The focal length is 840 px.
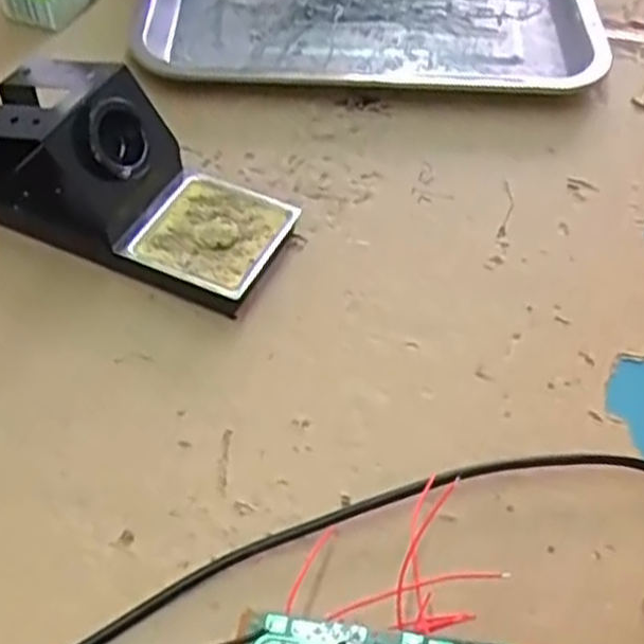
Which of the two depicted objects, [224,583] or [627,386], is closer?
[224,583]

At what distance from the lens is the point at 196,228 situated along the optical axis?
43.8 centimetres

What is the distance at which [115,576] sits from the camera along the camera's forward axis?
13.42 inches

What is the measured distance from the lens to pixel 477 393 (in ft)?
1.308

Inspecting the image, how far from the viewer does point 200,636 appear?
0.327 meters

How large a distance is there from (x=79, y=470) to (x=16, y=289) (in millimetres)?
111

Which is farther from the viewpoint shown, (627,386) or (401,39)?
(401,39)

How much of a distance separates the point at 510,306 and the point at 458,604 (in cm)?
16.1

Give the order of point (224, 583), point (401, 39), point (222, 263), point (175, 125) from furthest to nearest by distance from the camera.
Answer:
point (401, 39), point (175, 125), point (222, 263), point (224, 583)

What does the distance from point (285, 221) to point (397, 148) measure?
3.97 inches

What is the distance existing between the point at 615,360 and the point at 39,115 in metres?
0.302

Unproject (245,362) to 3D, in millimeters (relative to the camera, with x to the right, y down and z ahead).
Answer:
(-37, 20, 408)

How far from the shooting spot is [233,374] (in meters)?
0.403

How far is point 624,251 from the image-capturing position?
46.4 centimetres

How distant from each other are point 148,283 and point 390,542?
18.1 cm

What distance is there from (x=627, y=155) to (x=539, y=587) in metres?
0.281

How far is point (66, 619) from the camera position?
1.086ft

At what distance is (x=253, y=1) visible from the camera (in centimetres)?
58.9

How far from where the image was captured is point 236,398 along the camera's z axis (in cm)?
39.6

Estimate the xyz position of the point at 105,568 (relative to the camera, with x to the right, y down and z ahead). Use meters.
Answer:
(-0.087, 0.099, 0.342)

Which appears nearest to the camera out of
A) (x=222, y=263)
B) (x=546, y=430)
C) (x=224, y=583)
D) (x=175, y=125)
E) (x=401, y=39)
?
(x=224, y=583)

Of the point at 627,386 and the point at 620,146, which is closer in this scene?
the point at 627,386

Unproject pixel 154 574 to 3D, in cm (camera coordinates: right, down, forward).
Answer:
(-6.7, 10.1, 34.1)
